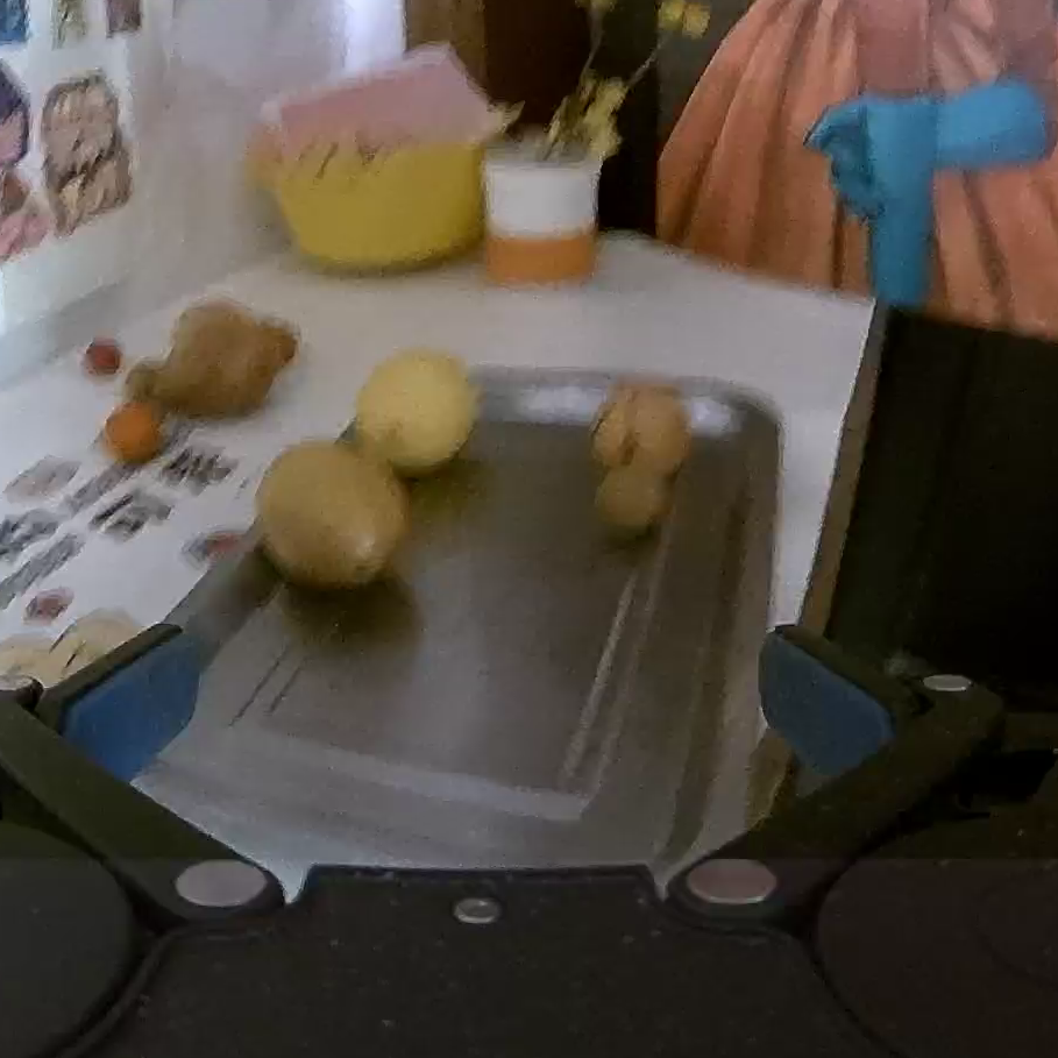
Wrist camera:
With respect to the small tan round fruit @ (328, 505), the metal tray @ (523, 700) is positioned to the right in the frame.
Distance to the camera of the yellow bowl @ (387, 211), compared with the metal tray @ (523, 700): farther.
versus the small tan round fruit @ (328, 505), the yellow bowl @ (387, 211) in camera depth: farther
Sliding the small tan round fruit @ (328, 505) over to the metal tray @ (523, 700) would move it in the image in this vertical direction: down.
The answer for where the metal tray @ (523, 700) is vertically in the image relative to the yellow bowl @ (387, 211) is down.
